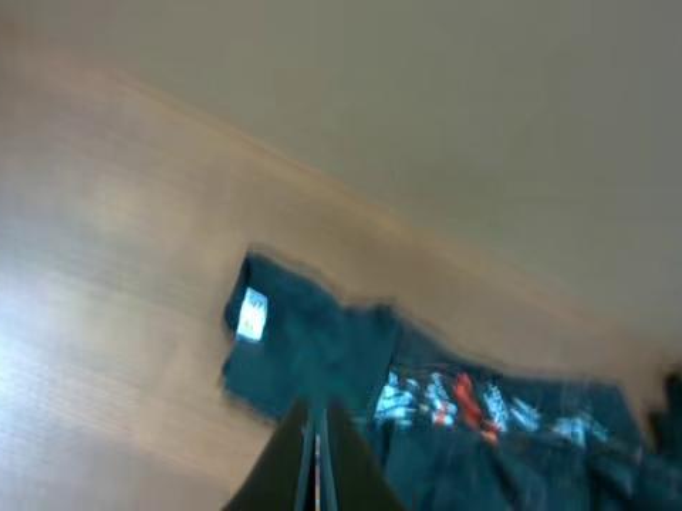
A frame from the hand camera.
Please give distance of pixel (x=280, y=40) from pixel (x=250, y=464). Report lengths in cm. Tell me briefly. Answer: The distance of pixel (x=280, y=40) from pixel (x=250, y=464) is about 40.9 centimetres.
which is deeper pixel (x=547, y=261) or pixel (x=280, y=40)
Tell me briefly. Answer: Comparing pixel (x=547, y=261) with pixel (x=280, y=40), the object at greater depth is pixel (x=547, y=261).
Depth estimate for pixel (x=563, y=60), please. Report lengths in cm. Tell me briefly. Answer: The estimated depth of pixel (x=563, y=60) from the camera is 40.7 centimetres.
